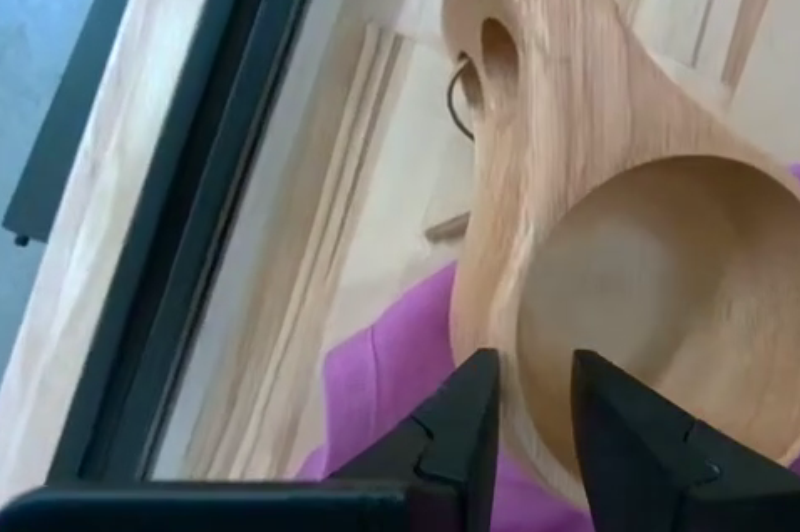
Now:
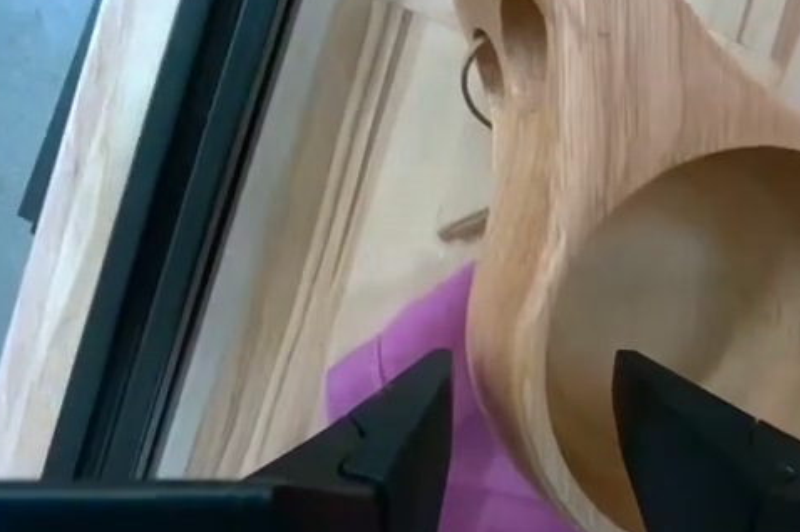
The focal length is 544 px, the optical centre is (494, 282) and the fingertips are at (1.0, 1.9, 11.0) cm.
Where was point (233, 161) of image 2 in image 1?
[241, 164]
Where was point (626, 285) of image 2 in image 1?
[593, 280]
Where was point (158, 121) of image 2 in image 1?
[175, 127]
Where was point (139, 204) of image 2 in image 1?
[155, 202]
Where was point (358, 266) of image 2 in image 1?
[351, 263]
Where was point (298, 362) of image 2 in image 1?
[294, 349]
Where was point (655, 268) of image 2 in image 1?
[618, 265]
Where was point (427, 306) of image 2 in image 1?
[414, 299]
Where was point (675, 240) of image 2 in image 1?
[629, 240]
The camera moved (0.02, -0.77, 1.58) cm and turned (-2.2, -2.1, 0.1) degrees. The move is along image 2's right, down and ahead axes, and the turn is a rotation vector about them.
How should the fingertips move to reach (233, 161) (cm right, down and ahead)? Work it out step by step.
Same point in image 1: (241, 164)
Lens distortion: small
Corrected for the turn = (241, 164) rotated by (2.2, 2.1, -0.1) degrees = (262, 144)
Disparity in x = 262 - 233 = 29 px
Pixels from centre = 262 - 494 = -232 px
Depth = (focal length × move right - pixels from centre × move ahead) / disparity = (544 × 0.02 - (-232) × 1.58) / 29 = (10.88 - (-366.56)) / 29 = 377.44 / 29 = 13.0 cm
Right of the camera = (x - centre x) × depth / focal length = (233 - 494) × 13.0 / 544 = -6.2 cm
Down from the camera = (y - centre y) × depth / focal length = (161 - 282) × 13.0 / 544 = -2.9 cm
From the fingertips = (right, down, depth) - fingertips = (-6.2, -2.9, 13.0) - (1.0, 1.9, 11.0) = (-7.2, -4.8, 2.0) cm
Between the fingers? no
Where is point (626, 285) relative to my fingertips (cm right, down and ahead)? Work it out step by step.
Same point in image 1: (593, 280)
Lens distortion: small
Corrected for the turn = (593, 280) rotated by (2.2, 2.1, -0.1) degrees = (614, 259)
Disparity in y = 259 - 285 = -26 px
Pixels from centre = 259 - 282 = -23 px
Depth = (focal length × move down - pixels from centre × move ahead) / disparity = (544 × (-0.77) - (-23) × 1.58) / (-26) = (-418.88 - (-36.34)) / (-26) = -382.54 / (-26) = 14.7 cm
Right of the camera = (x - centre x) × depth / focal length = (626 - 494) × 14.7 / 544 = 3.6 cm
Down from the camera = (y - centre y) × depth / focal length = (285 - 282) × 14.7 / 544 = 0.1 cm
From the fingertips = (right, down, depth) - fingertips = (3.6, 0.1, 14.7) - (1.0, 1.9, 11.0) = (2.6, -1.8, 3.7) cm
Between the fingers? no
